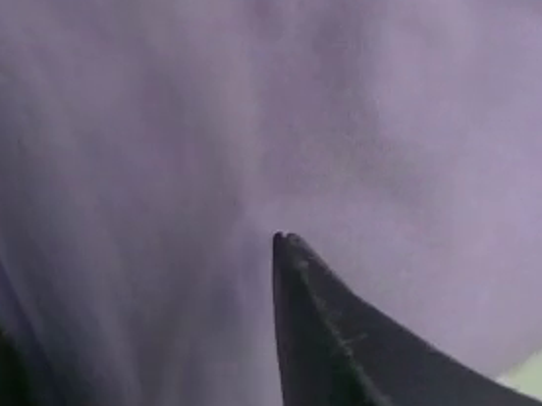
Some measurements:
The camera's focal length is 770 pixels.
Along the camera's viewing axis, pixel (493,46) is 0.18 meters out.
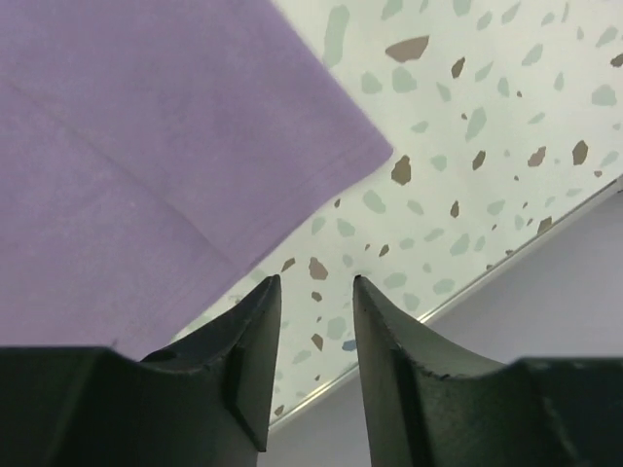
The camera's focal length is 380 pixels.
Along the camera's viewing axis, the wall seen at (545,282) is 0.34 meters out.
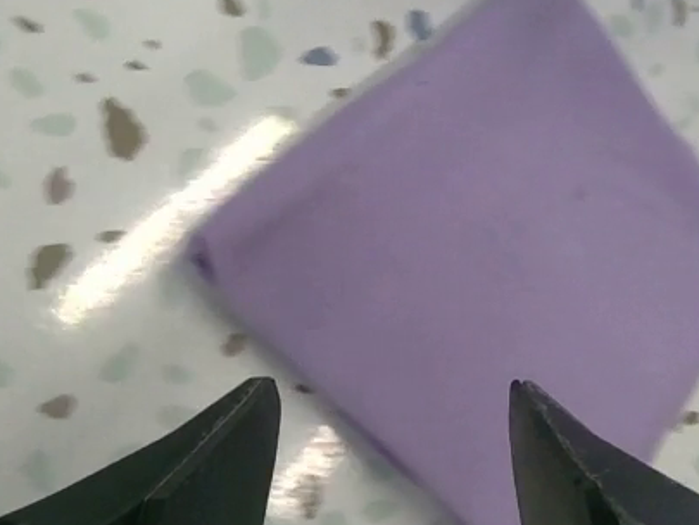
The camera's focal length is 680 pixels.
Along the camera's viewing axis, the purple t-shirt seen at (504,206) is 0.33 meters out.
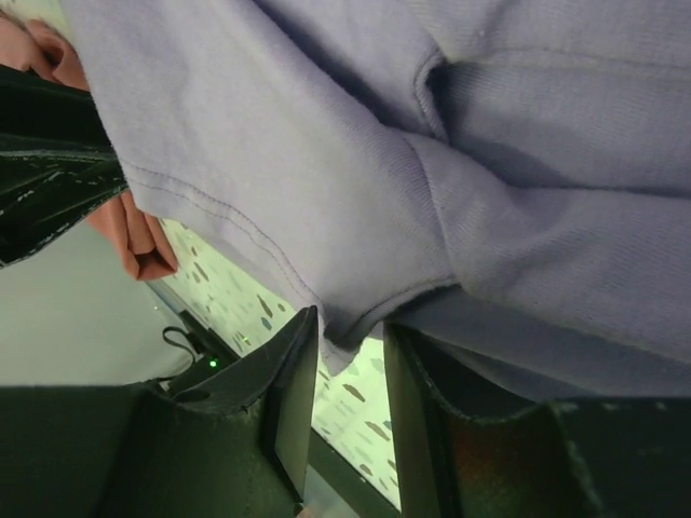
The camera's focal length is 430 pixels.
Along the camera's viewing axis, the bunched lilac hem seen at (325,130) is 0.09 meters out.
